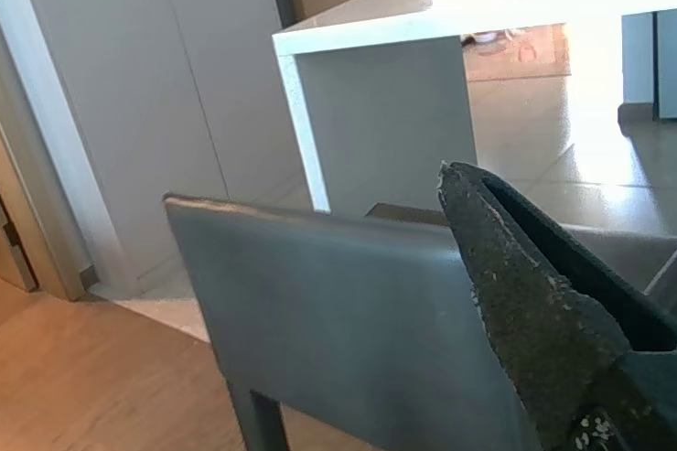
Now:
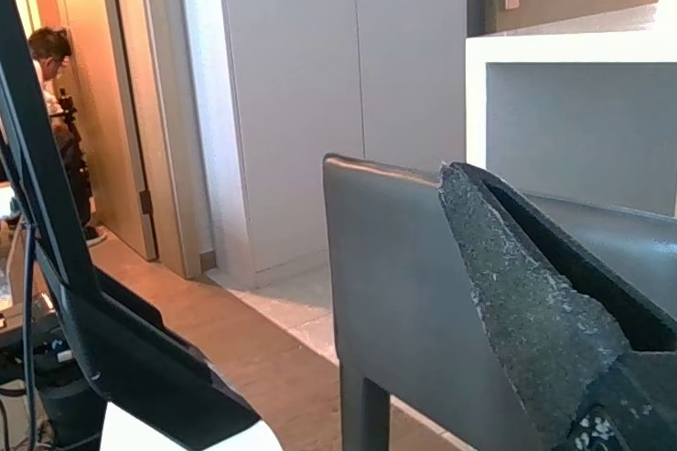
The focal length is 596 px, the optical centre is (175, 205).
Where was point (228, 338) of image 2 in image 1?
[125, 351]
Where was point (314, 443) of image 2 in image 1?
[227, 435]
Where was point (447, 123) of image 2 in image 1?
[279, 94]
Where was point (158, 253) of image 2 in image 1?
[37, 282]
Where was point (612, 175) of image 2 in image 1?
[420, 126]
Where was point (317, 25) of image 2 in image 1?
[138, 27]
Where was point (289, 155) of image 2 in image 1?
[142, 157]
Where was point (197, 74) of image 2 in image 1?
[32, 97]
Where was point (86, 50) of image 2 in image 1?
out of view
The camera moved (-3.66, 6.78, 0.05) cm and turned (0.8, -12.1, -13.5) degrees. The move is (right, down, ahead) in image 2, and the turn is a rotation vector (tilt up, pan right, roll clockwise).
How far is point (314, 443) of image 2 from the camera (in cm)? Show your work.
Same point in image 1: (227, 435)
Lens distortion: small
Corrected for the turn = (227, 435) rotated by (-0.8, 12.1, 13.5) degrees = (298, 473)
Disparity in y = 473 − 443 = 30 px
Pixels from centre = 473 − 205 = 268 px
Depth = (focal length × move down − pixels from centre × move ahead) ÷ disparity = (596 × 6.78 − 268 × 0.05) ÷ 30 = (4040.88 − 13.4) ÷ 30 = 4027.48 ÷ 30 = 134.2 cm
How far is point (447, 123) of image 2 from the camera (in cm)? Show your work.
Same point in image 1: (279, 94)
Lens distortion: small
Corrected for the turn = (279, 94) rotated by (-0.8, 12.1, 13.5) degrees = (439, 140)
Disparity in y = 140 − 123 = 17 px
Pixels from centre = 140 − 205 = -65 px
Depth = (focal length × move down − pixels from centre × move ahead) ÷ disparity = (596 × 6.78 − (-65) × 0.05) ÷ 17 = (4040.88 − (-3.25)) ÷ 17 = 4044.13 ÷ 17 = 237.9 cm
